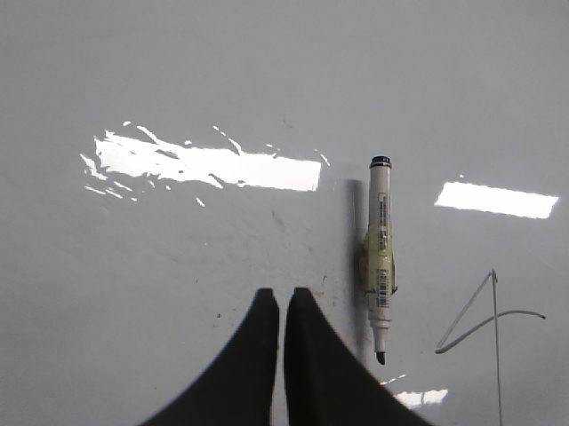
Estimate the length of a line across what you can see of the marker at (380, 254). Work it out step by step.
True size: about 13.9 cm
Endpoints: (380, 156), (380, 363)
Size in the image = 363 - 156 = 207 px
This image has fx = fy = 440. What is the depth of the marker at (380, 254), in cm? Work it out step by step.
Distance from the camera = focal length * true size / size in the image = 440 * 13.9 / 207 = 29.5 cm
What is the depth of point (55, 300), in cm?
21.8
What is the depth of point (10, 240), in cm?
21.7
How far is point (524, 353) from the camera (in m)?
0.356
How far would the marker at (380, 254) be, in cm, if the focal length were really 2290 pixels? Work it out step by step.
Distance from the camera = focal length * true size / size in the image = 2290 * 13.9 / 207 = 153.8 cm
